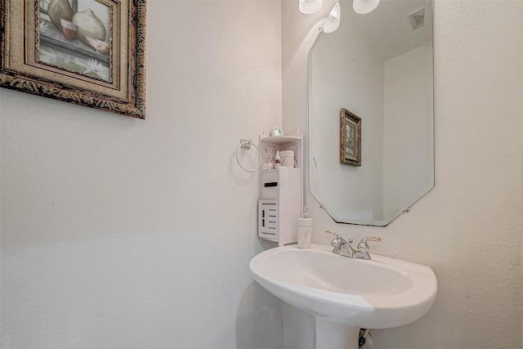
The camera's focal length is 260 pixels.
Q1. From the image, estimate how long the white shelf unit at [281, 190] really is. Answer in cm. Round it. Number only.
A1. 49

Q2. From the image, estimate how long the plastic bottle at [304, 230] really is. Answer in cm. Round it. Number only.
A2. 18

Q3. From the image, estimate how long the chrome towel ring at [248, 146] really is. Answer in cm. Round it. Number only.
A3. 16

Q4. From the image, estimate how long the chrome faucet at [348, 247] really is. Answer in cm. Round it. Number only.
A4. 19

